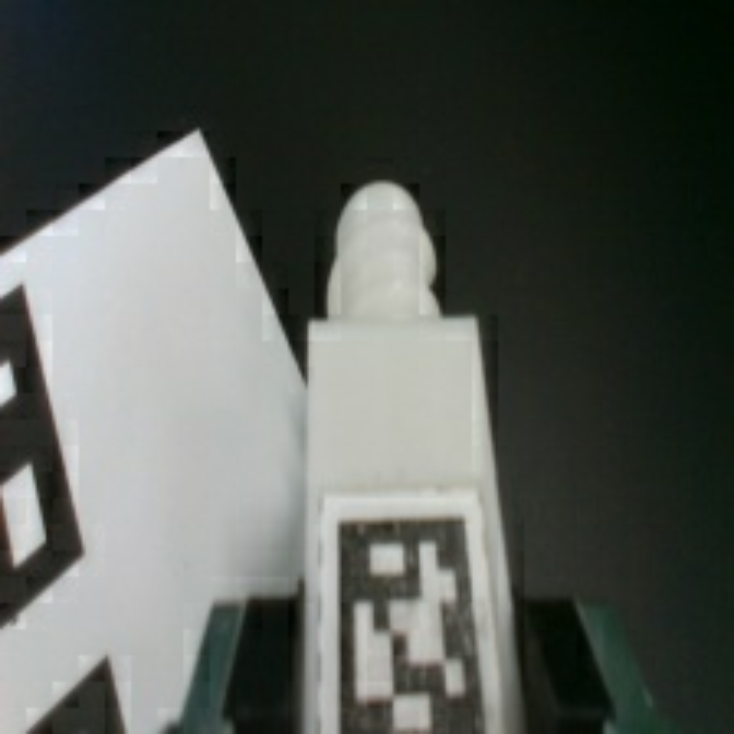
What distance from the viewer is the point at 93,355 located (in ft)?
0.422

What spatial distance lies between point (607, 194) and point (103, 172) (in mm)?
149

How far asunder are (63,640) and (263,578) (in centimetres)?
4.0

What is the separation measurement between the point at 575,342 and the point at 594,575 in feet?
0.121

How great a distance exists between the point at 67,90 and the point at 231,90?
0.050m

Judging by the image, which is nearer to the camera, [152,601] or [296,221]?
[152,601]

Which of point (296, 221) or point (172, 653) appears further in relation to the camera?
point (296, 221)

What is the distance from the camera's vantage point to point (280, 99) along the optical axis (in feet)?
0.534

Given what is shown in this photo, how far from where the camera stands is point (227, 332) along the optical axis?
0.437 feet

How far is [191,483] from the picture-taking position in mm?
118

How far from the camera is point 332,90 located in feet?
0.544

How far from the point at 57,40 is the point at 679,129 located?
0.670 ft

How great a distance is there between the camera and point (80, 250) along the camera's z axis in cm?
13.9

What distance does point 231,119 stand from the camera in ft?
0.521

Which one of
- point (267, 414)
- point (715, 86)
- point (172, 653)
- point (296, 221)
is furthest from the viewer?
point (715, 86)

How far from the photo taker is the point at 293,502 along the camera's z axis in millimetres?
118

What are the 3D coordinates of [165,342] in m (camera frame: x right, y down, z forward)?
(-0.052, -0.003, 0.131)

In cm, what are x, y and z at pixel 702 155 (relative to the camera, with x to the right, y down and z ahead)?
(10.6, -3.7, 16.7)

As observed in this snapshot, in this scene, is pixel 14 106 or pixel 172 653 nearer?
pixel 172 653

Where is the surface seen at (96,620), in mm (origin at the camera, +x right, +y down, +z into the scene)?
(-57, 30, 107)

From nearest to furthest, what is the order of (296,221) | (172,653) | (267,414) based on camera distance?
(172,653) < (267,414) < (296,221)

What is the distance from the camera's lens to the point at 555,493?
4.68 inches

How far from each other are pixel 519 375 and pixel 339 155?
0.212 ft
